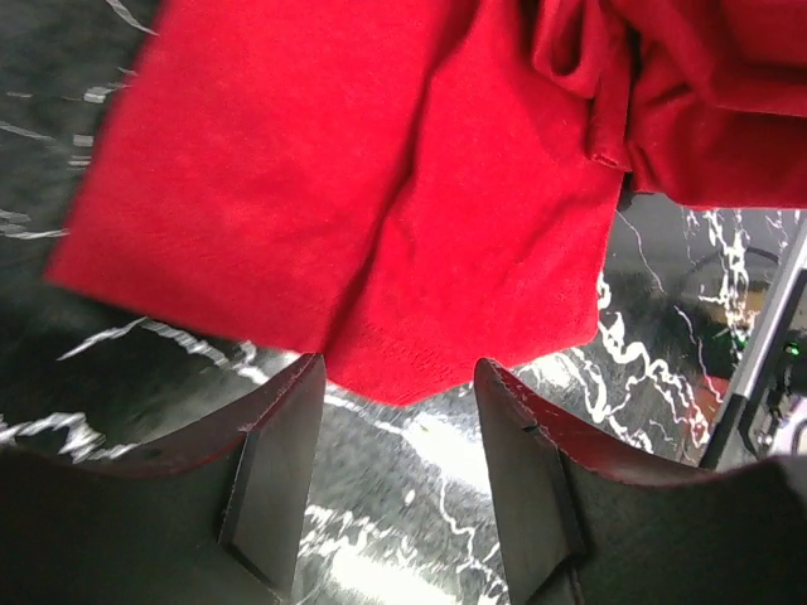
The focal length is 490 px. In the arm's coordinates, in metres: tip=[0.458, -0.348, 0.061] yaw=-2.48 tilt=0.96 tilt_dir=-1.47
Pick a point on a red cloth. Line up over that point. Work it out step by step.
Red cloth: at (371, 183)
Spot straight below the gripper: (345, 353)
Offset right in the image ≈ 0.012 m
Offset up in the image ≈ 0.061 m
Image right, in the arm's axes = (cos(yaw), sin(yaw)) = (cos(-2.48), sin(-2.48)) = (-0.789, -0.614)
Image up, in the arm's axes = (-sin(yaw), cos(yaw)) = (0.614, -0.789)
Move = offset right × image right + offset up × image up = 0.012 × (-0.789, -0.614) + 0.061 × (0.614, -0.789) = (0.028, -0.055) m
Goal = tip + move = (0.458, -0.348) + (0.028, -0.055) = (0.486, -0.403) m
Distance to move = √(0.028² + (-0.055)²) = 0.062 m
Lined up before the move (within 0.02 m)? 0.062 ≥ 0.02, so no
